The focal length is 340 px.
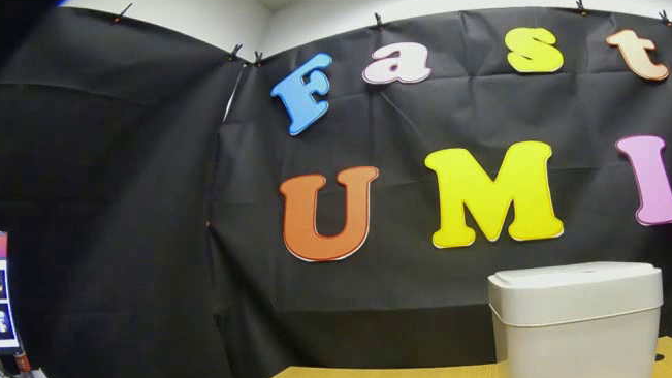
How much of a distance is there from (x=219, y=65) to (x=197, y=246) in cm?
78.2

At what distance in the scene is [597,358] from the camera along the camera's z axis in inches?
7.64

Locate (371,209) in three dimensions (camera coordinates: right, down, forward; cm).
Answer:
(9.1, 5.9, 85.2)

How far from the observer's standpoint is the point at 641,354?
175 mm

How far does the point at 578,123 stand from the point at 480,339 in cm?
71.3

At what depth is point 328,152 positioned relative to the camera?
96.4 cm

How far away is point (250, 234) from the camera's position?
0.941 m

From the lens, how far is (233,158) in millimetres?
1062

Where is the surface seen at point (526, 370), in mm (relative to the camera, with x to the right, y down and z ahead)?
(170, 189, 223)

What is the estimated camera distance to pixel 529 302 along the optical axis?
239mm

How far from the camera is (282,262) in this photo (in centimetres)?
88.8

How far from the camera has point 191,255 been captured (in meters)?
0.918

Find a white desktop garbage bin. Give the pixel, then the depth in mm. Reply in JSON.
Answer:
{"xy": [577, 350], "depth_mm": 205}

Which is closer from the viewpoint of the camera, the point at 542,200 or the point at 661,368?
the point at 661,368

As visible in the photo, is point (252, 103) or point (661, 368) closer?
point (661, 368)

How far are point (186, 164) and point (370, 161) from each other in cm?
59.1

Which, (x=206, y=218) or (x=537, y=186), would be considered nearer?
(x=537, y=186)

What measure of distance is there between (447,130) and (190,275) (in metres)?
0.858
